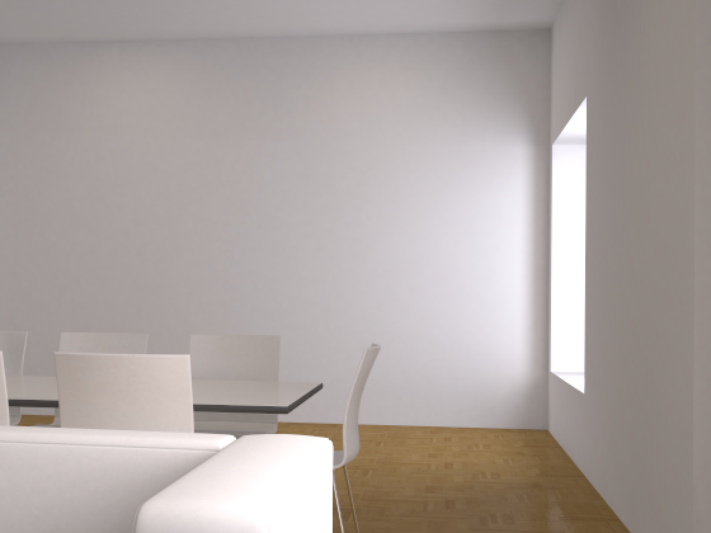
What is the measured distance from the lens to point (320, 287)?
33.3 ft

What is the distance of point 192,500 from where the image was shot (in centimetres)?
144

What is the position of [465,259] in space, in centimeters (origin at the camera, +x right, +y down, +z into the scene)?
(96, -6, 1006)

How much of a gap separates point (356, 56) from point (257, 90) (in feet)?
3.10

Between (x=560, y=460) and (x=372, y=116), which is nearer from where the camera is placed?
(x=560, y=460)

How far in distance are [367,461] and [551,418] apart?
2396 mm

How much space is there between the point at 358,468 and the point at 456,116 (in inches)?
153

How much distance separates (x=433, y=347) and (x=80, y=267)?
333cm

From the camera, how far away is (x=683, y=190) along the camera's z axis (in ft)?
14.6

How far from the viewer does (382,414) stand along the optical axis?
397 inches

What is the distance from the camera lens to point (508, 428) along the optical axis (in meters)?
9.98

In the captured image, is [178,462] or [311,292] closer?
[178,462]

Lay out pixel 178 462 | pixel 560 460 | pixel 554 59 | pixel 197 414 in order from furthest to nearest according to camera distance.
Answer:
pixel 554 59, pixel 560 460, pixel 197 414, pixel 178 462

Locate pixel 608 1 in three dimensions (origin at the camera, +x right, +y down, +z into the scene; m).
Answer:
(1.42, -1.49, 6.53)

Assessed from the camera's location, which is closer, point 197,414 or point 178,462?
point 178,462

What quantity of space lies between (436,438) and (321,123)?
3.03m

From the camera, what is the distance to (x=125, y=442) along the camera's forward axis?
2.07 metres

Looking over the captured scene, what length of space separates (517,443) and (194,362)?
3942 mm

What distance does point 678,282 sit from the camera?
4.52 metres

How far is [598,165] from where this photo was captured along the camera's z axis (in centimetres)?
687

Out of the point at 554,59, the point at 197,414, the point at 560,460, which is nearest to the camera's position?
the point at 197,414

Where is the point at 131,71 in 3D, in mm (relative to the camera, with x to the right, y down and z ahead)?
(-2079, -1810, 10342)

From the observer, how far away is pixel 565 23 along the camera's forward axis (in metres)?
8.83
